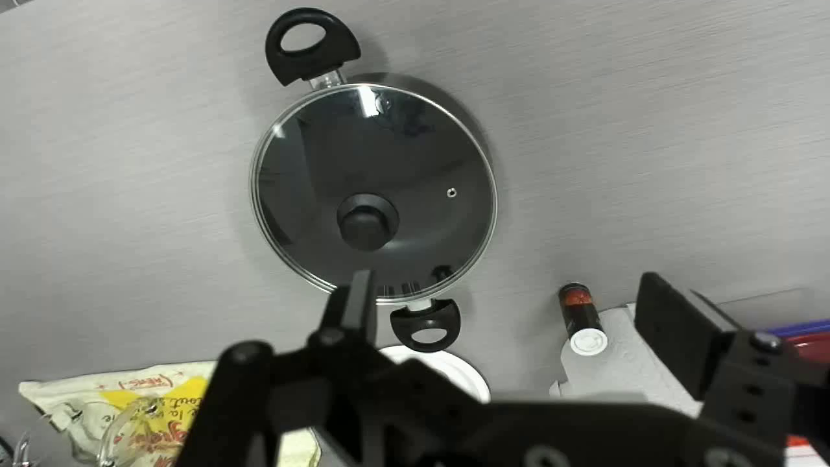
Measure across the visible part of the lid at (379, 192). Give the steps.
Actual span ~ 24.4 cm
Endpoints: (253, 165), (495, 218)
Apparent span = sqrt((495 - 253)**2 + (218 - 165)**2) = 248 px
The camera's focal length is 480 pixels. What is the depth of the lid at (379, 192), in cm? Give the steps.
Distance from the camera = focal length * actual span / apparent span = 480 * 24.4 / 248 = 47.2 cm
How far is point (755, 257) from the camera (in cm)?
58.0
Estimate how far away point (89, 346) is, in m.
0.77
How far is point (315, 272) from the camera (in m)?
0.53
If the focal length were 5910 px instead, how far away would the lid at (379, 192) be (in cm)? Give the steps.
Distance from the camera = focal length * actual span / apparent span = 5910 * 24.4 / 248 = 581.5 cm
